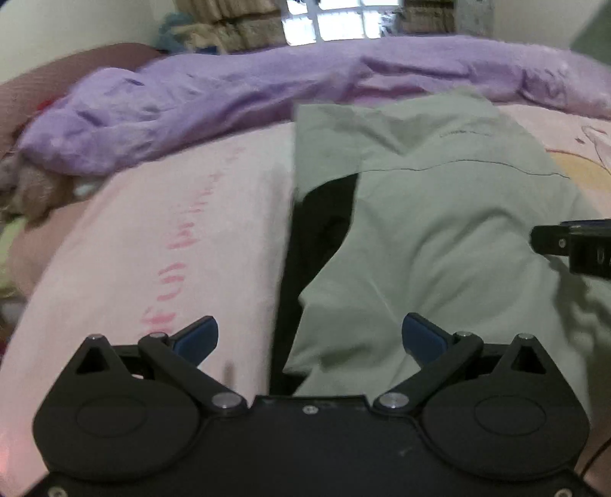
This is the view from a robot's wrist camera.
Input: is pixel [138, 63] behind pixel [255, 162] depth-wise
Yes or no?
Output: yes
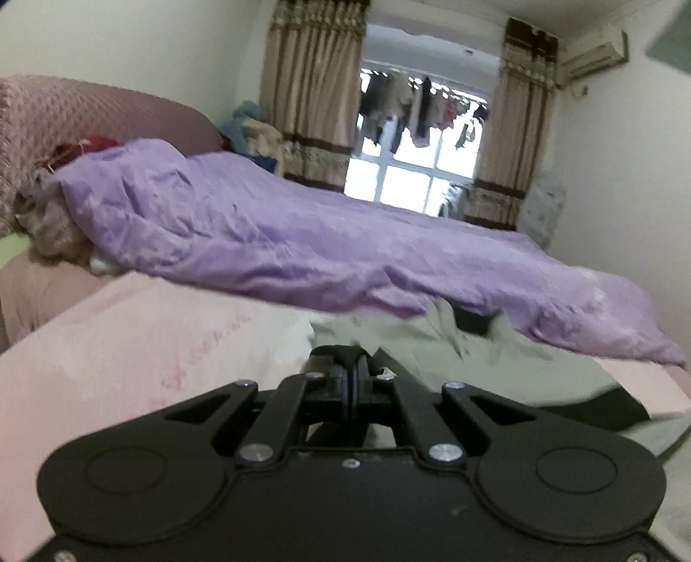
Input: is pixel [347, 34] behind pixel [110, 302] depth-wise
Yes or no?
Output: yes
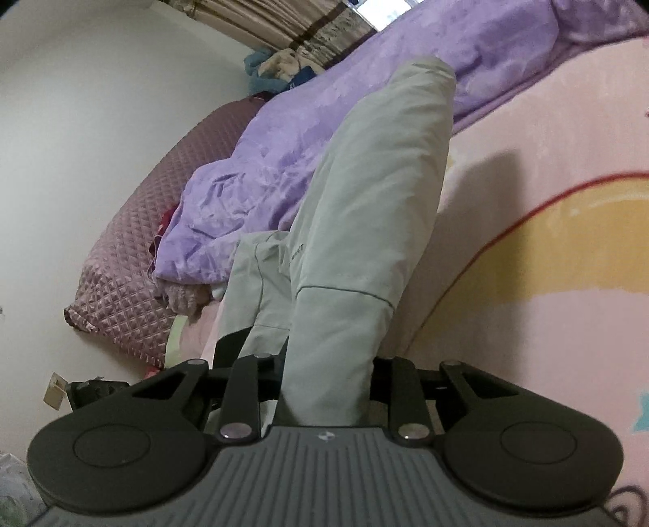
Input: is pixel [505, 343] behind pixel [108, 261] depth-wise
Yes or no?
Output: no
